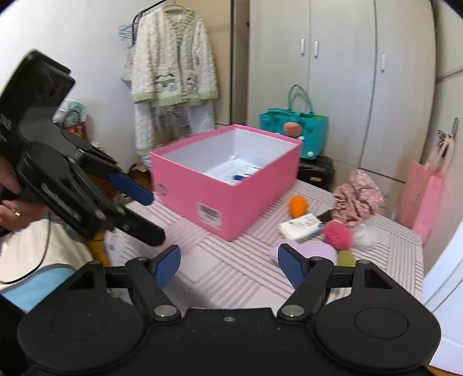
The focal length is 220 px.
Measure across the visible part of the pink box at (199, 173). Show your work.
Physical span ≈ 28.0 cm
Endpoints: (151, 160), (281, 195)
Apparent span = √((281 - 151)² + (195 - 160)²) = 135 px
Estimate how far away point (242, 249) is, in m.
0.34
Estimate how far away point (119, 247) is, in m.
0.33
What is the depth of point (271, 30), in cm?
89.0
